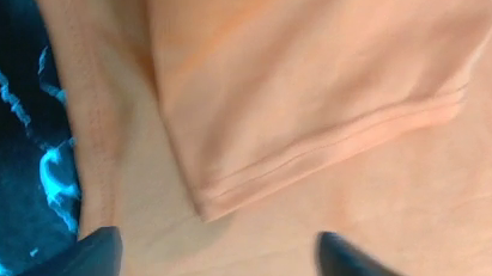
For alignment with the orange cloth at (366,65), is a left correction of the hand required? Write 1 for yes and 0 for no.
0
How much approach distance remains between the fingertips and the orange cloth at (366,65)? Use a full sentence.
The fingertips would come level with the orange cloth at (366,65) after a forward move of 4.1 in.
